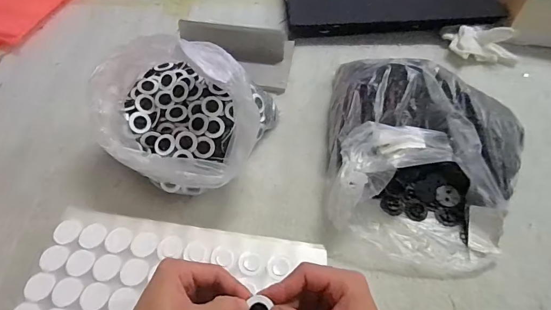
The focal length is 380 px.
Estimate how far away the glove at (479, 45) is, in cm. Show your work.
Endpoints: (441, 34), (512, 36)
Actual size ≈ 11.9 cm
Apparent size = √((512 - 441)² + (36 - 34)²) = 71 px
Depth = focal length × actual size / apparent size = 380 × 11.9 / 71 = 63.7 cm
